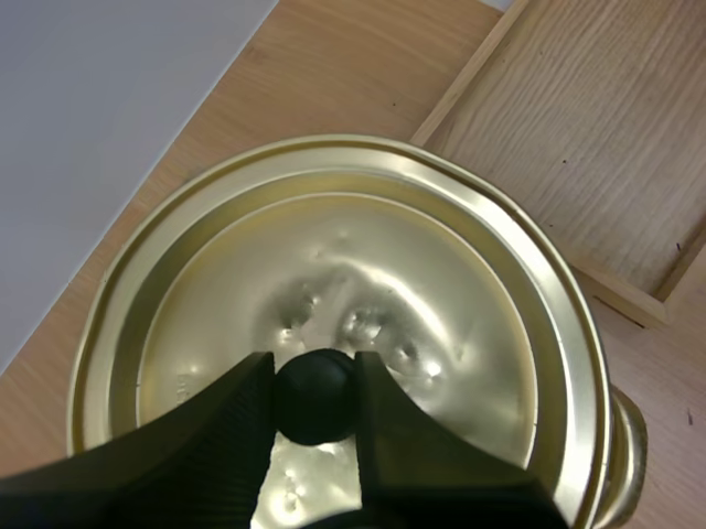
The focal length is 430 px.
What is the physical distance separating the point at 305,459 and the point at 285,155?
0.100 m

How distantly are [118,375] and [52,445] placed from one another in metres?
0.196

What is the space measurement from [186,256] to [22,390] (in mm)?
233

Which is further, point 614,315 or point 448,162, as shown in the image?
point 614,315

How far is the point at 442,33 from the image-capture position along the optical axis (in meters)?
0.276

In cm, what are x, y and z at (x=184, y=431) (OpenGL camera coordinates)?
(-3.1, -3.0, -7.6)

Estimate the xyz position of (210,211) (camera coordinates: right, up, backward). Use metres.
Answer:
(-0.051, 0.017, -0.146)

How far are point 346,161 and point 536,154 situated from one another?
0.148 metres

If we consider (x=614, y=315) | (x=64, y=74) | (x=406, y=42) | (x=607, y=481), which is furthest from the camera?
(x=64, y=74)

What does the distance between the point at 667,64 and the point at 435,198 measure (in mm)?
199

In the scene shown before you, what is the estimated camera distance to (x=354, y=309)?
14.5 cm

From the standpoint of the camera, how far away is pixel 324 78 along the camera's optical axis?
0.935 ft

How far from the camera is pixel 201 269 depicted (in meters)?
0.150

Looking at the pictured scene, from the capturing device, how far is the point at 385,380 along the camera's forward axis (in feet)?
0.330

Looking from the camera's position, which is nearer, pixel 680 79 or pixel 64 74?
pixel 680 79

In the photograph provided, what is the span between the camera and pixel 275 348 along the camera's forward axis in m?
0.147

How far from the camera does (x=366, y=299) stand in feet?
0.476

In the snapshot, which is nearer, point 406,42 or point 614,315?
point 614,315

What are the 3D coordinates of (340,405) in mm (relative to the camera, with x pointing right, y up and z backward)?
(-6, -40, -119)

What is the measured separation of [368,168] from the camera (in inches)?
5.60

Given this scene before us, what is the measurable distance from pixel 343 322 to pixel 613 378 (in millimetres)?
167

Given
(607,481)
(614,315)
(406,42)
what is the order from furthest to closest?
1. (406,42)
2. (614,315)
3. (607,481)

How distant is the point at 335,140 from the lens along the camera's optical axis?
144 mm
